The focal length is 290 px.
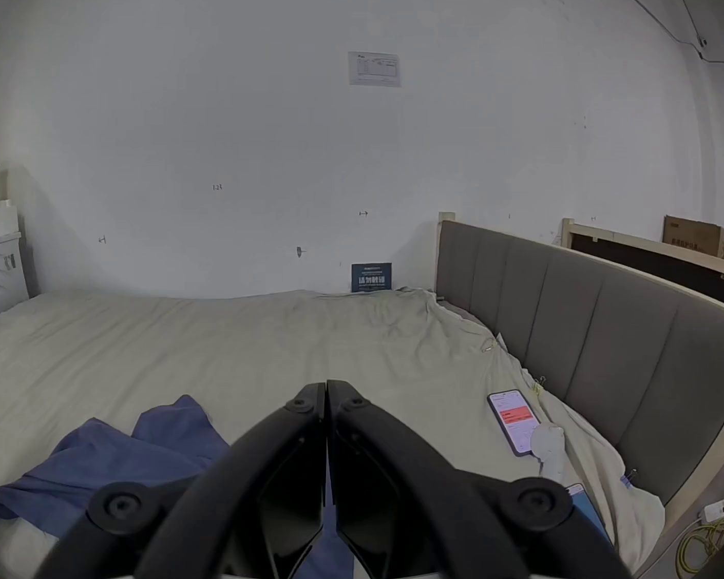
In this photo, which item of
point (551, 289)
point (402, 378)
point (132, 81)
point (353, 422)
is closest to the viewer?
point (353, 422)

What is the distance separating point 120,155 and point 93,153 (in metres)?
0.186

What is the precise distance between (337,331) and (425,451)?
81.2 cm

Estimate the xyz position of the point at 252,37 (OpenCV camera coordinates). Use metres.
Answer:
(-0.438, -1.059, 0.854)

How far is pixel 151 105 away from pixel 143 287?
84.3cm

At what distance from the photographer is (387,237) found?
48.52 inches

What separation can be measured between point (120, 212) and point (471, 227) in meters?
1.465

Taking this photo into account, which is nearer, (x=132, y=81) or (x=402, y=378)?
(x=402, y=378)

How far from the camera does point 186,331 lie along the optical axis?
80.2 cm

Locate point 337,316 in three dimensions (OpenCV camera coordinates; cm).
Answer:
(-8.3, 9.1, 97.9)

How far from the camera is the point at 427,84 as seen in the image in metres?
1.049

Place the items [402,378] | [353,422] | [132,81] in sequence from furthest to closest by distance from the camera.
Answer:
[132,81]
[402,378]
[353,422]

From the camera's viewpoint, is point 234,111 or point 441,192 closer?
point 234,111

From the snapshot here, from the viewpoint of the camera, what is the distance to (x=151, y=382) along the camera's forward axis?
1.773ft

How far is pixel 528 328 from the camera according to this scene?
2.042 ft

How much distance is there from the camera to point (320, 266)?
1220 mm

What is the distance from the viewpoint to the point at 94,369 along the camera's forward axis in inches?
20.51

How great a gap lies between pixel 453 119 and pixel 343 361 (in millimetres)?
1109

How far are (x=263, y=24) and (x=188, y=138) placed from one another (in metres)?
0.608

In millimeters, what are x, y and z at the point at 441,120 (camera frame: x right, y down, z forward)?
(368, -727, 1110)

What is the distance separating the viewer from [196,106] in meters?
0.916

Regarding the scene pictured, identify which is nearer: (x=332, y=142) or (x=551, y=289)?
(x=551, y=289)

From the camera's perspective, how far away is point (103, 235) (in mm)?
996
